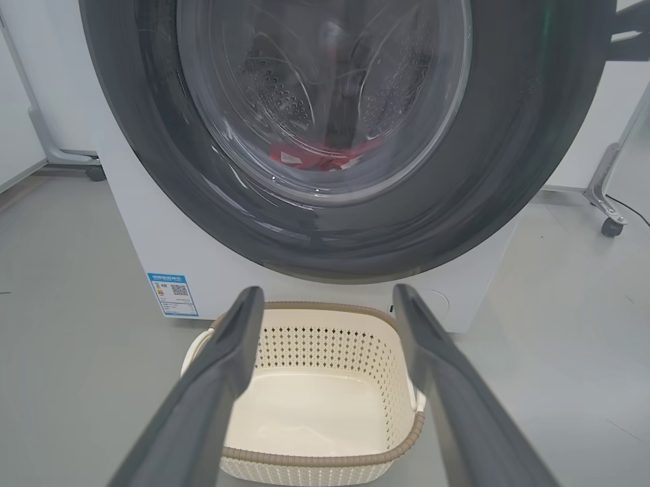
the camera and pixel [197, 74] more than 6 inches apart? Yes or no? Yes.
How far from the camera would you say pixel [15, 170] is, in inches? Around 32.1 inches.
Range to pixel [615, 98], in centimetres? Around 83.2 centimetres.
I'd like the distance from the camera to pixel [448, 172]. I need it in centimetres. Around 34.7 centimetres.
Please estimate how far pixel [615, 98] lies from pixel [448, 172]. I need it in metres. Around 0.837 metres.
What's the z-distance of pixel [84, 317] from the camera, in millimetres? Around 504 millimetres.
